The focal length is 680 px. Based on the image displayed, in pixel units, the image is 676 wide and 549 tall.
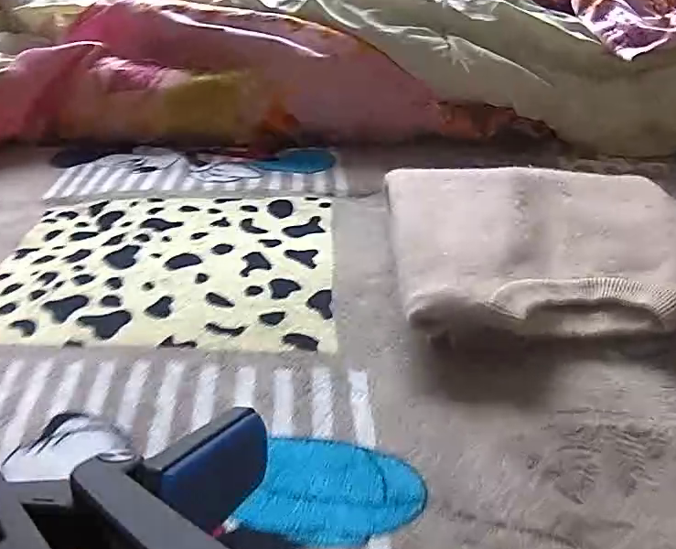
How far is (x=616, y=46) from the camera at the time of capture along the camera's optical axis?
0.737 metres

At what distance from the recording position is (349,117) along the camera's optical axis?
0.790 m

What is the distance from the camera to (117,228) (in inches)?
24.46

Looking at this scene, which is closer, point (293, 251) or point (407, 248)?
point (407, 248)

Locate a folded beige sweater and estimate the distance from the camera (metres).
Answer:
(558,245), 0.504 metres

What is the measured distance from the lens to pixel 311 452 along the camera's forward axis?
35.8 centimetres

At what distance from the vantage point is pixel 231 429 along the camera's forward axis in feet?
0.440

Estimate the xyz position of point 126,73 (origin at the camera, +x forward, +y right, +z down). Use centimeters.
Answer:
(84.0, -28.6, -25.6)

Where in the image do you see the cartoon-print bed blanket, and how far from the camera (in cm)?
[146, 254], 56.2 cm

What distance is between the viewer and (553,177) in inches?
22.87

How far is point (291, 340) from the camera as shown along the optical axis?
1.491ft

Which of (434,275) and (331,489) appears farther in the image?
(434,275)

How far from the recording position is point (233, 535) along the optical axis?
30.6 cm

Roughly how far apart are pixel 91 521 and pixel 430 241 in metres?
0.415

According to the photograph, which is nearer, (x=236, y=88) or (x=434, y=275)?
(x=434, y=275)

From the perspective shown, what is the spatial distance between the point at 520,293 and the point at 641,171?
1.278 feet

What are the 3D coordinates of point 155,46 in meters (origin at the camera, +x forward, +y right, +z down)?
(0.864, -0.256, -0.300)

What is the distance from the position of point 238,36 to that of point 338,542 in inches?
26.53

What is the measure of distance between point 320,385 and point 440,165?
39.9 cm
